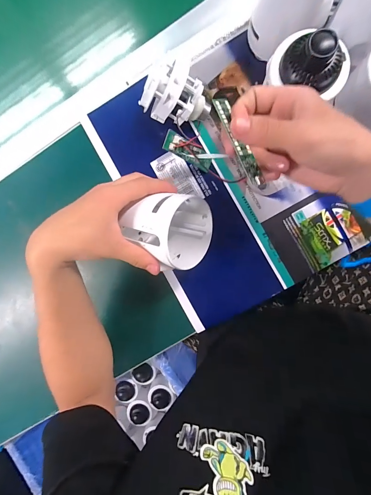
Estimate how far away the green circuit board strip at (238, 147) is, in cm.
21.3
